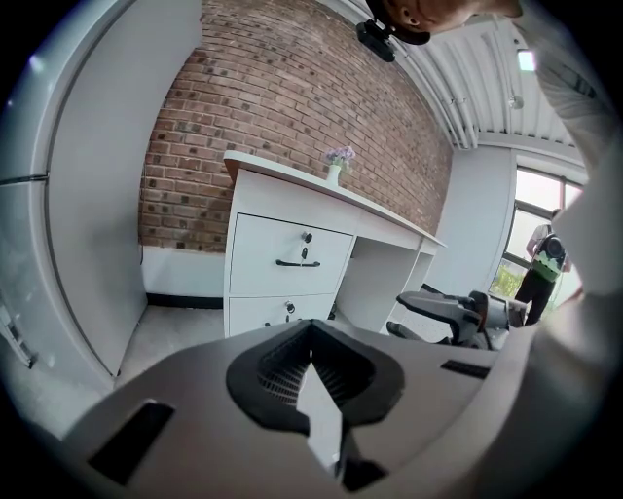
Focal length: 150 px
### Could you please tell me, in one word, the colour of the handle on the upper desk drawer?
Black

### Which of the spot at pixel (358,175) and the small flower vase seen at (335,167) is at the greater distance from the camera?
the spot at pixel (358,175)

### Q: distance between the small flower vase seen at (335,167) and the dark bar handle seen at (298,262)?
0.584 metres

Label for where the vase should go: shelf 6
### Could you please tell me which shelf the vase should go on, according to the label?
The vase should go on shelf 6.

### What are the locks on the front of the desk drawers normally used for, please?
They are used to secure the drawers so that only someone with the key can open them.

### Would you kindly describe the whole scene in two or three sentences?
A wide, round view shows a room with a white desk standing against a brick wall, with a small vase of flowers on top. Part of a gripper fills the bottom of the view, and a person's head is partly visible at the top. Another person stands near a large window on the right.

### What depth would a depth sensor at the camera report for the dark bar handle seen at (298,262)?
0.346 metres

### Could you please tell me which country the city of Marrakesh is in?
Morocco

